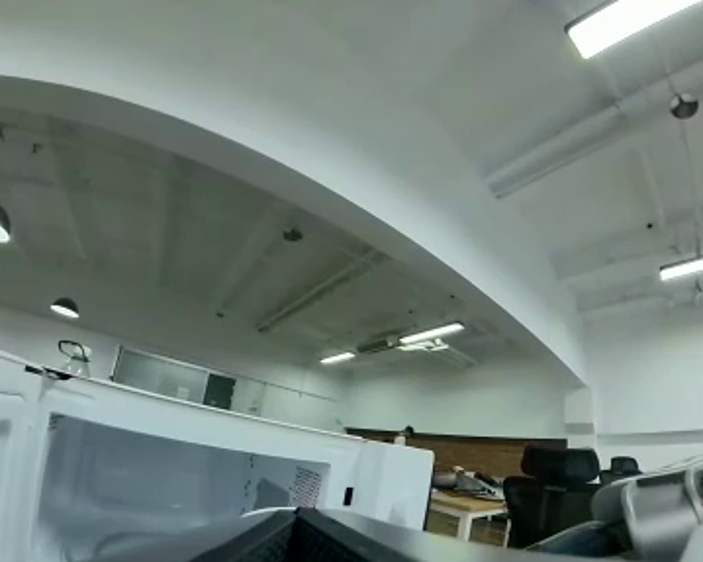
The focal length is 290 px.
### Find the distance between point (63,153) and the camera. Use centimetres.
227 centimeters or so.

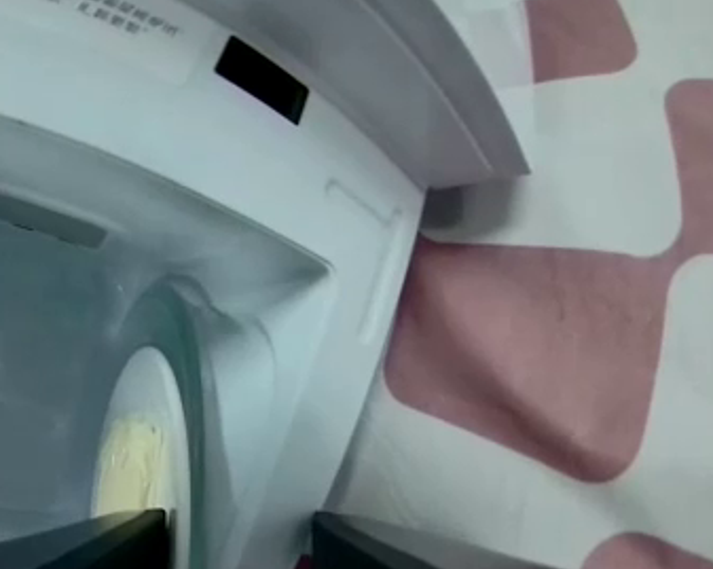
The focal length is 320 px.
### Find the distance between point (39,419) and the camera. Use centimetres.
17 centimeters or so.

